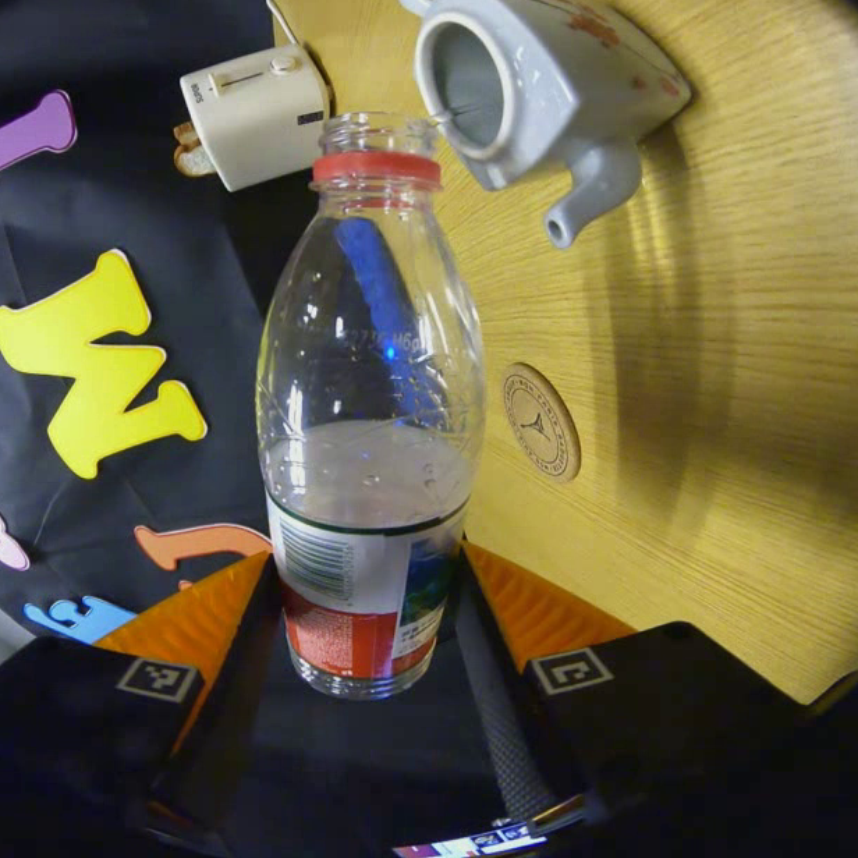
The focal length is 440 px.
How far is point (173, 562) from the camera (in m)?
0.695
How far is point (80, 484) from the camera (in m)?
0.650
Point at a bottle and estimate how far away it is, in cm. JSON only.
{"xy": [373, 389], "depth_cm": 9.4}
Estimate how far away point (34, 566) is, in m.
0.695
